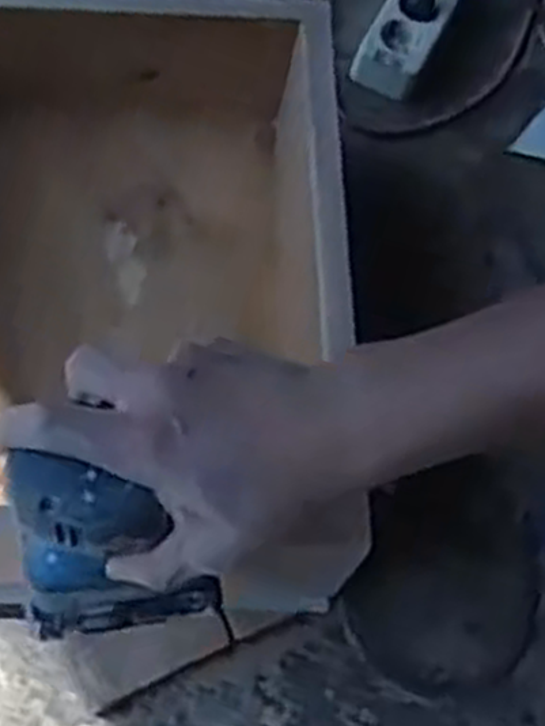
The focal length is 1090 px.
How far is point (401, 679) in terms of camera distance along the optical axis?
2.388 ft

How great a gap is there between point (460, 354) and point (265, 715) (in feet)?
1.134

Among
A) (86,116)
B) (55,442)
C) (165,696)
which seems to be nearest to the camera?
(55,442)

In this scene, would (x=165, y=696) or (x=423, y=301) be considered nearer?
(x=165, y=696)

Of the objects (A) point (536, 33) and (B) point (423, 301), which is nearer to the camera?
(B) point (423, 301)

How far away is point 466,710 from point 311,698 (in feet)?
0.328

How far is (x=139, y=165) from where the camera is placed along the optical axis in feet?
2.668

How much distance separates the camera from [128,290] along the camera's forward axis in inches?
30.18

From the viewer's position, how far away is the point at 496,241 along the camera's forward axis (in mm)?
885

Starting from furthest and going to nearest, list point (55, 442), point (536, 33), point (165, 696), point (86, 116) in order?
point (536, 33)
point (86, 116)
point (165, 696)
point (55, 442)

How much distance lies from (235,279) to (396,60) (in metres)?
0.237

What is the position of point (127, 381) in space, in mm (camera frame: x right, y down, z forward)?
(-64, 8, 475)

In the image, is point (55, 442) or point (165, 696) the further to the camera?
point (165, 696)

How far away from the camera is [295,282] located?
0.837 m

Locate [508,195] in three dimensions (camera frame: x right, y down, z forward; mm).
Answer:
(189, -136, 907)

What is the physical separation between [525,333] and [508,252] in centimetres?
44.6

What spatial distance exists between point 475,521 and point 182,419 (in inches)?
14.83

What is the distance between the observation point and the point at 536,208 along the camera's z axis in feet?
2.963

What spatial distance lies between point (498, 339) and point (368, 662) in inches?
13.46

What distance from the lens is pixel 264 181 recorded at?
0.824 meters

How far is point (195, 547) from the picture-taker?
470 mm

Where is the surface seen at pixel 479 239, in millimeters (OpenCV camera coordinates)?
(161, -98, 884)

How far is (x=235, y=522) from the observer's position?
1.521 ft
